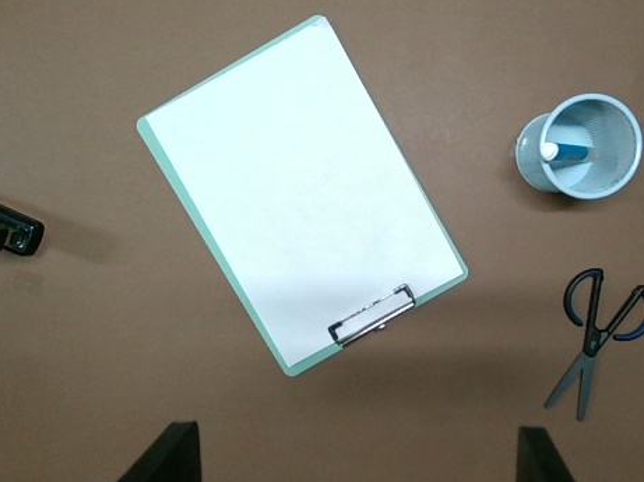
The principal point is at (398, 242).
In cm, what is the displacement from the camera's optical center to the scissors? Use the axes x forward, y right, z up.
=> (56.8, 20.8, -10.0)
